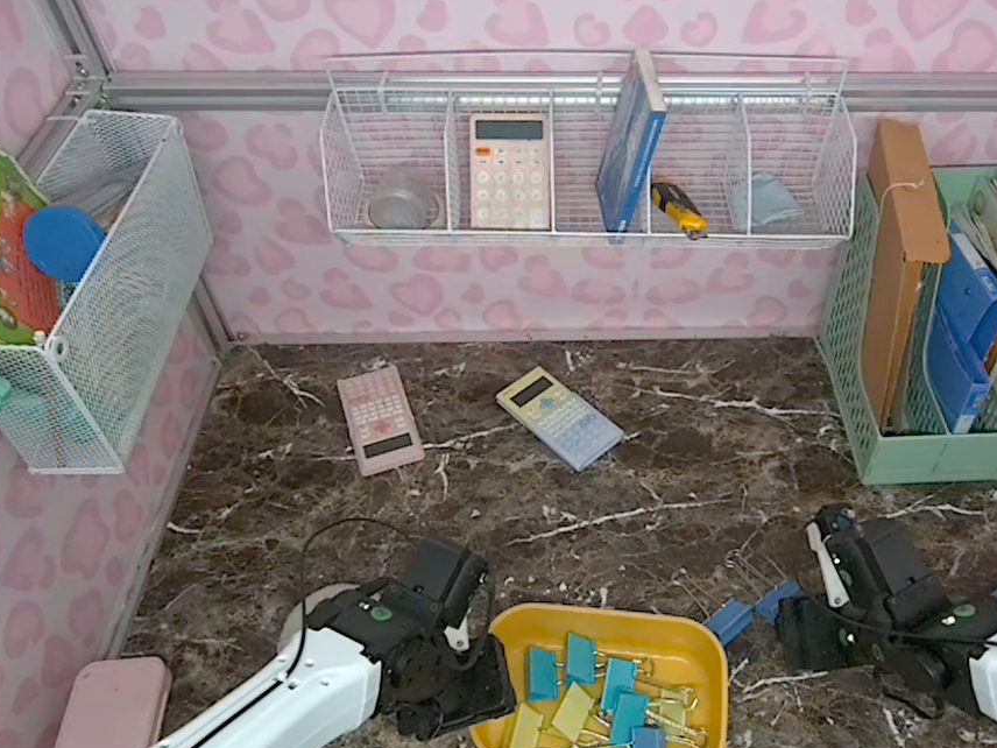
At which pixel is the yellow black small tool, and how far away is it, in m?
(673, 200), 0.969 m
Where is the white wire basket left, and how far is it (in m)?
(79, 401), 0.743 m
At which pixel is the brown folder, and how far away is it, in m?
(910, 227), 0.858 m
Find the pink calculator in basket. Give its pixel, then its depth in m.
(510, 176), 0.960 m
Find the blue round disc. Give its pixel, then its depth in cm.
(59, 240), 76.9 cm
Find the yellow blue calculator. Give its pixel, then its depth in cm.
(580, 431), 110.7 cm
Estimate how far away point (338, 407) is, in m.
1.153
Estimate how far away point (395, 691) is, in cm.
62.0
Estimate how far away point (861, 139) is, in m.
0.992
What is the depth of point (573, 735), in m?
0.860
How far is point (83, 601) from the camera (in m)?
0.962
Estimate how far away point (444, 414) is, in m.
1.150
